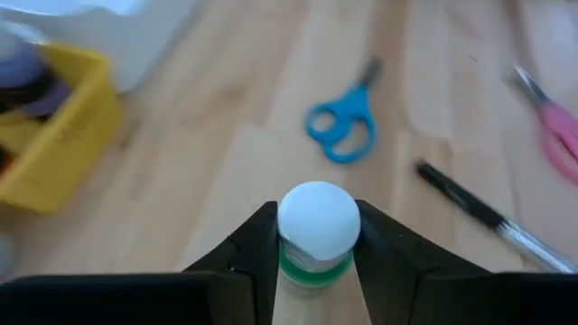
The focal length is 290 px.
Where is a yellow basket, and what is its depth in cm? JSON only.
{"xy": [42, 176], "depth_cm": 17.0}
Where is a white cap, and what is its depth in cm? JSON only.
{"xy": [318, 212], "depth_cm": 9.1}
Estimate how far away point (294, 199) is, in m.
0.094
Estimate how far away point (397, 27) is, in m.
0.316
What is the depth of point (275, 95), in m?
0.262
